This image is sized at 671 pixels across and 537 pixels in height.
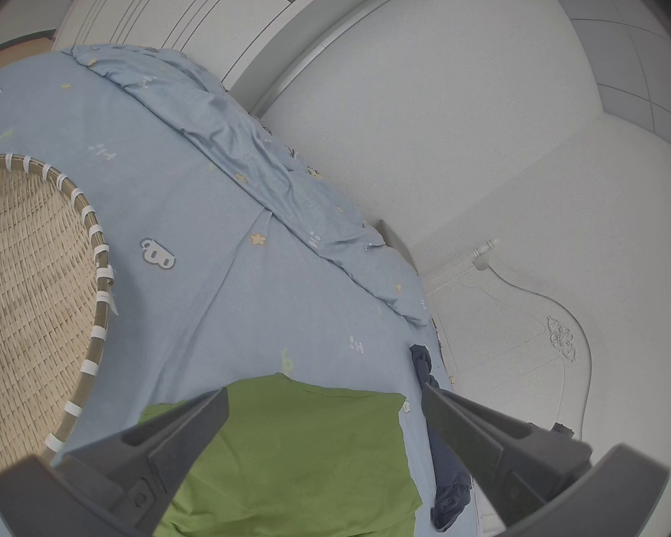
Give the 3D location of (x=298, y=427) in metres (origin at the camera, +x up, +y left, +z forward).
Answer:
(-0.182, 0.041, 0.203)

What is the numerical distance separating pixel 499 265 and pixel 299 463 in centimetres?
133.5

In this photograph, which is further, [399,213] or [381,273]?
[399,213]

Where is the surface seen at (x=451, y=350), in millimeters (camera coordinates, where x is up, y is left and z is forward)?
(-411, -607, 976)

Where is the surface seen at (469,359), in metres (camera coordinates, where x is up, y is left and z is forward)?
(-0.428, -0.657, 0.884)

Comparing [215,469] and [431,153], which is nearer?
[215,469]

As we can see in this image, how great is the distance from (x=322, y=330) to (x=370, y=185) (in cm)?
133.5

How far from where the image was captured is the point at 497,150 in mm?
1262

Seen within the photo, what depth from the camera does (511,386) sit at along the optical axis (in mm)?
665

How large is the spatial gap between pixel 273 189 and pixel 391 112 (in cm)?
118.0

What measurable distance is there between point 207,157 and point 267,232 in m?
0.232

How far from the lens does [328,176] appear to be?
1.430 metres

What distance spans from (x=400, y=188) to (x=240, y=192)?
1334 millimetres

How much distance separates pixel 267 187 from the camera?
0.483 meters

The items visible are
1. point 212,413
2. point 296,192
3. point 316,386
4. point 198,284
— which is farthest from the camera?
point 296,192

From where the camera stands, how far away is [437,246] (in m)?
1.575

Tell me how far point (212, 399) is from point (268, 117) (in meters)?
1.570

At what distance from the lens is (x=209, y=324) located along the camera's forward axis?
23.0 centimetres

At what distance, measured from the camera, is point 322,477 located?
0.596 ft

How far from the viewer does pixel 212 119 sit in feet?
1.335

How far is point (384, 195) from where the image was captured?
1.529 metres

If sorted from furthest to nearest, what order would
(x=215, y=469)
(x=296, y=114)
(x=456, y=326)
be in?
1. (x=296, y=114)
2. (x=456, y=326)
3. (x=215, y=469)

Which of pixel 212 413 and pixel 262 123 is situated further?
pixel 262 123
